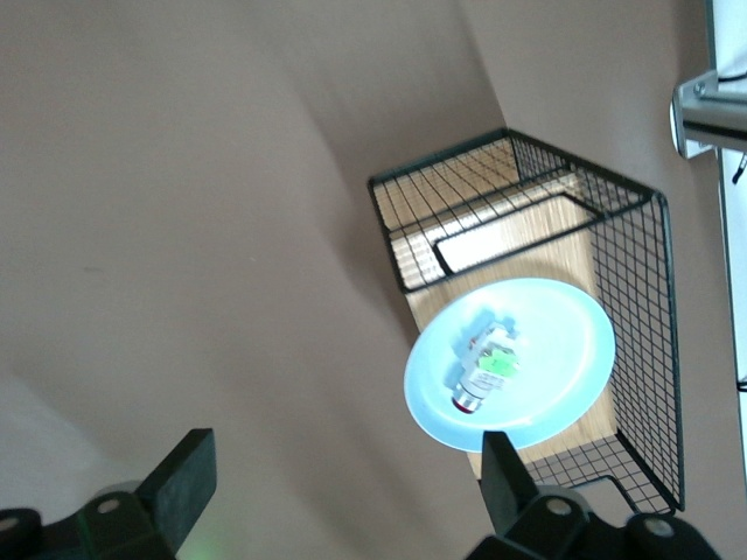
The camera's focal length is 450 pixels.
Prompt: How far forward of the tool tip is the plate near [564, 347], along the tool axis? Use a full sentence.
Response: To be level with the plate, the gripper must still advance 0.24 m.

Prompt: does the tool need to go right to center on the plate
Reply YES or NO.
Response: YES

